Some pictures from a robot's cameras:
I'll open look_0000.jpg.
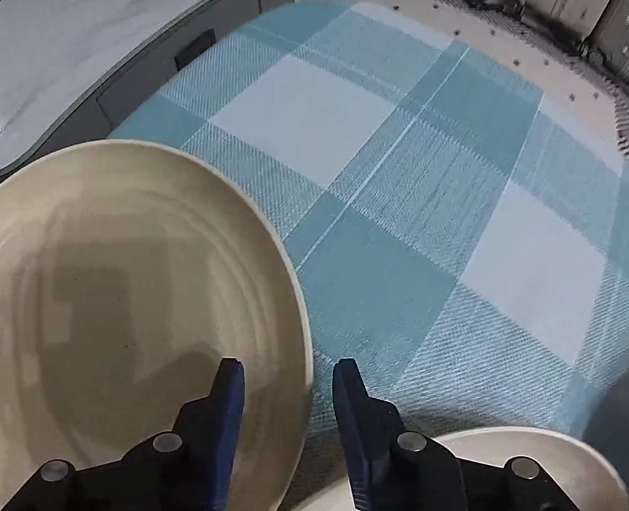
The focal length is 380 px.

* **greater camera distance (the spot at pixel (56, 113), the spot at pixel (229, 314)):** the spot at pixel (56, 113)
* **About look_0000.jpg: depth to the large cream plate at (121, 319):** 139 millimetres
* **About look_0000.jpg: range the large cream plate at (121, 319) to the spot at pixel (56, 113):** 308 millimetres
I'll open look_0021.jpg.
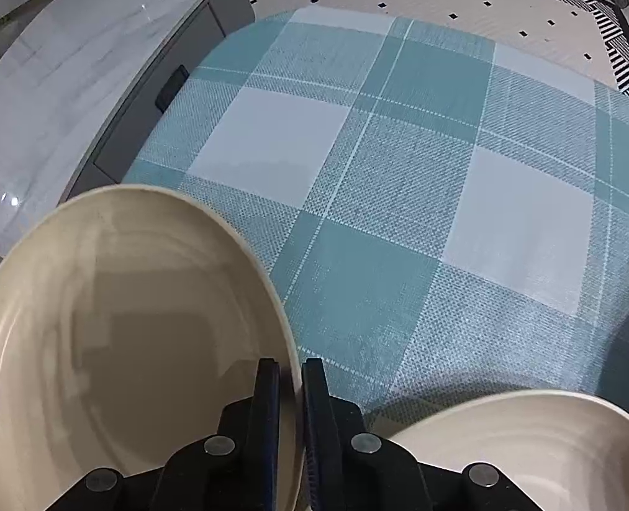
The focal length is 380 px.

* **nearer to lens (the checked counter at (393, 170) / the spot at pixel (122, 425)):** the spot at pixel (122, 425)
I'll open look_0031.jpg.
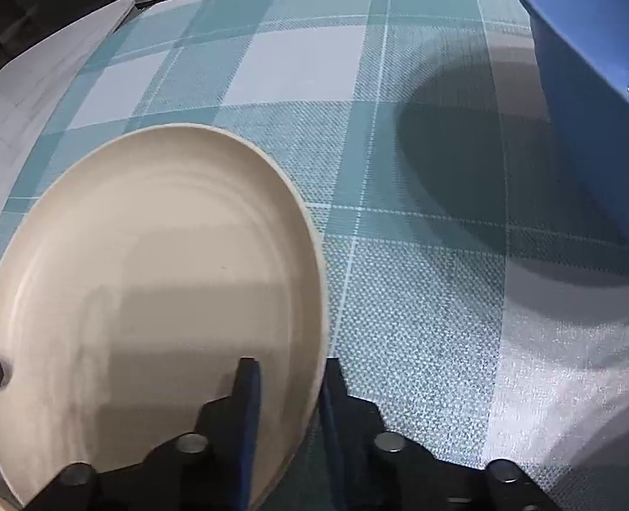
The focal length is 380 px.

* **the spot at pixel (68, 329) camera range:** 153 millimetres
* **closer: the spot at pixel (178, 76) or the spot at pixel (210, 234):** the spot at pixel (210, 234)
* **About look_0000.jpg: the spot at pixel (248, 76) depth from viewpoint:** 195 millimetres
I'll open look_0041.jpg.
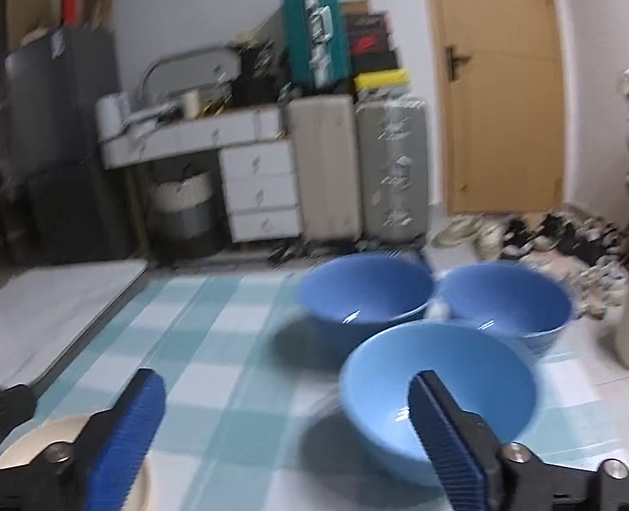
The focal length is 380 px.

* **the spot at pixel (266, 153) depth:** 1765 millimetres
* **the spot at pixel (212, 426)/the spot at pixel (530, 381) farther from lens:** the spot at pixel (212, 426)
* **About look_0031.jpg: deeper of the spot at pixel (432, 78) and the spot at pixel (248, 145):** the spot at pixel (432, 78)
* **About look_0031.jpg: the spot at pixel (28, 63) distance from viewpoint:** 600 millimetres
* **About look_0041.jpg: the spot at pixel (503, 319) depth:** 445 millimetres
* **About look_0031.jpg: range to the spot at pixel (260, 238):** 146 millimetres
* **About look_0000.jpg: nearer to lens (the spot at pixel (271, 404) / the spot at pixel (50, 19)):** the spot at pixel (271, 404)
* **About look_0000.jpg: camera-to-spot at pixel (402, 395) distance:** 133 millimetres
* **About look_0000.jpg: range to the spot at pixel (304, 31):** 214 millimetres
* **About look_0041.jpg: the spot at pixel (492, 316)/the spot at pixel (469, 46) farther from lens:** the spot at pixel (469, 46)
